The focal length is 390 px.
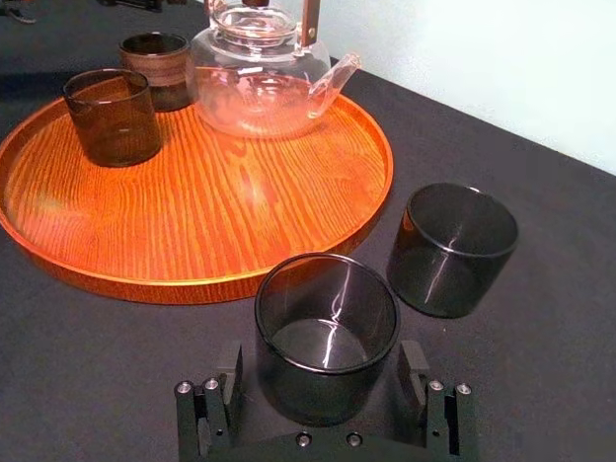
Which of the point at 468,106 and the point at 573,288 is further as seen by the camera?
the point at 468,106

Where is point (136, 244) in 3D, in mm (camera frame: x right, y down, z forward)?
(-119, 9, 268)

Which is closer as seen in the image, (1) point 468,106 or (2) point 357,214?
(2) point 357,214

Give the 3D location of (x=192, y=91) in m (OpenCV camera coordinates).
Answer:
(-0.110, -0.133, 0.369)

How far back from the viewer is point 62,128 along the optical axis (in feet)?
1.228

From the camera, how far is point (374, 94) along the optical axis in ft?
1.581

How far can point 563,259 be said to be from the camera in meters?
0.287

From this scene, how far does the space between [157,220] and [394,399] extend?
0.665 feet

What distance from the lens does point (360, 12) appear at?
20.28 inches

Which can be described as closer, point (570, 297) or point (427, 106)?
point (570, 297)

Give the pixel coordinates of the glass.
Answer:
(325, 339)

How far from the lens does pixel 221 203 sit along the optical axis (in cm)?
30.5

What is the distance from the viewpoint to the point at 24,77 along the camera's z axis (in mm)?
459

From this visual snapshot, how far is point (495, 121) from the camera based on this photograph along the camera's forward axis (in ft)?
1.484

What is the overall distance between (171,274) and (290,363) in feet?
0.401

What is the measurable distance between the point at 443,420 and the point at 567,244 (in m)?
0.227

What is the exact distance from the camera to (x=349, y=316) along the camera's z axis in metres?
0.224

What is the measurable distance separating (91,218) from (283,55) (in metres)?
0.205
